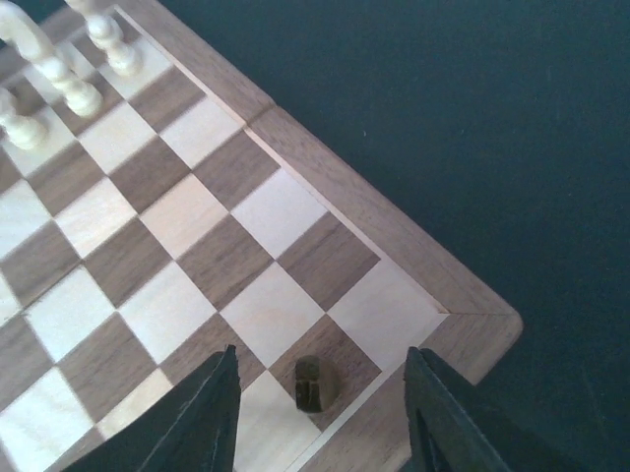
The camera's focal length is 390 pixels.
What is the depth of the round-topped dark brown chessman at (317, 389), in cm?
10.6
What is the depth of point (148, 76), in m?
0.197
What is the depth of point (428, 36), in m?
0.220
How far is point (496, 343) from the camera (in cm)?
14.0
